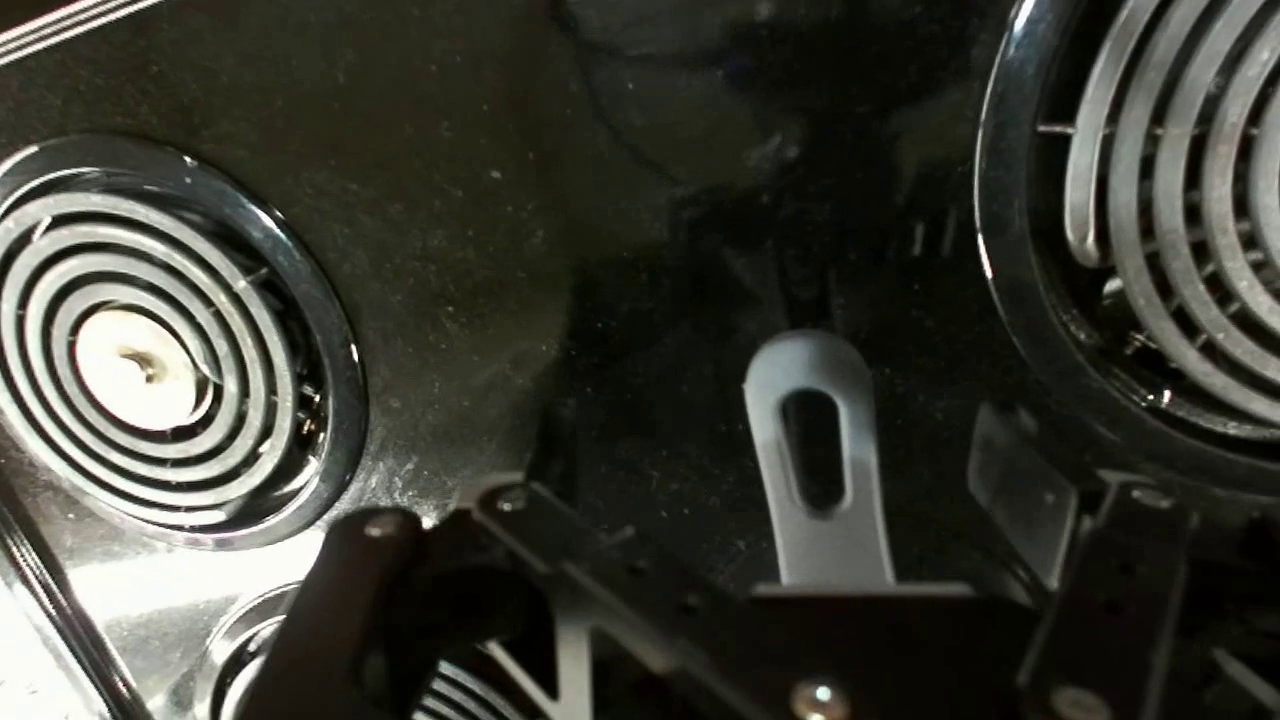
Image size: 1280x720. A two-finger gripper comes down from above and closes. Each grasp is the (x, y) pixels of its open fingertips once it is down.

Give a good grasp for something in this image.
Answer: [[718, 424], [911, 403]]

